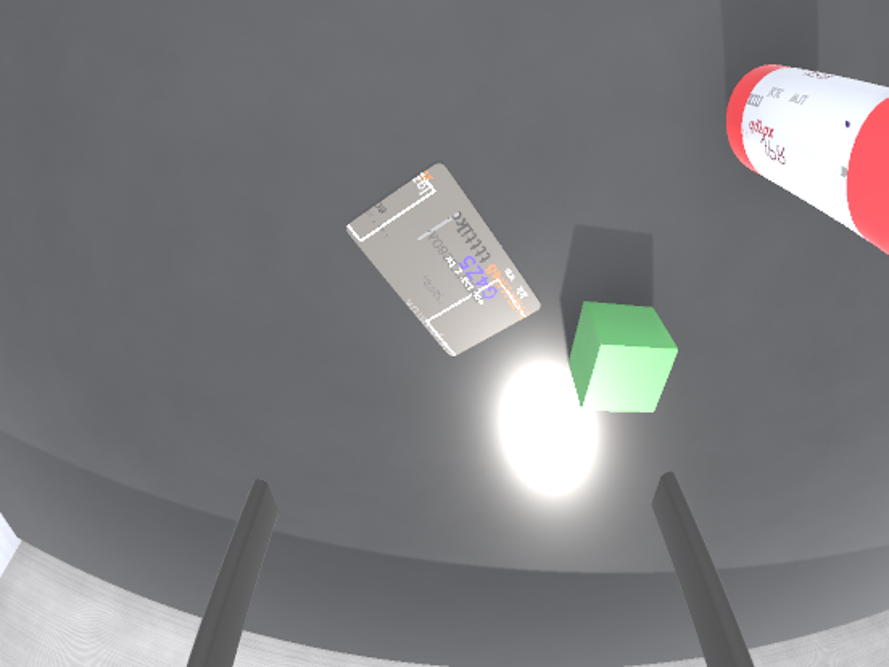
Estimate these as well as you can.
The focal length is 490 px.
Prompt: I need to point straight at the bottle at pixel (867, 160). How much left/right, how much up/down? Reply in plain English.
Response: Adjust 11.8 cm to the right and 6.8 cm up.

Prompt: Before grasping the cube at pixel (620, 358), does the gripper need to go left?
Response: Nope.

Prompt: The point at (735, 103) vs the card at pixel (443, 261), closer to tool tip? Reply in plain English.
Response: The card at pixel (443, 261) is the nearer one.

